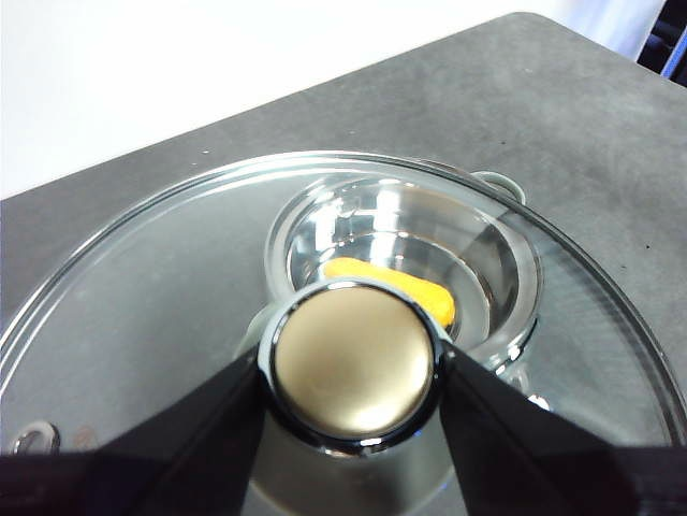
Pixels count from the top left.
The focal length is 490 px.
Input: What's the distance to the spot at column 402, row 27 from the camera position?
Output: 86.2 cm.
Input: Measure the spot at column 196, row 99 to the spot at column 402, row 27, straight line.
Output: 38.9 cm.
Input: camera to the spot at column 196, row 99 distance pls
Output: 71.5 cm.
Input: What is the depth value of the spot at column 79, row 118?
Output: 63.1 cm.
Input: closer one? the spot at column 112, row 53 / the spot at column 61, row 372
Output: The spot at column 61, row 372.
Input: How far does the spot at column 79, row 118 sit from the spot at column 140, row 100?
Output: 7.9 cm.
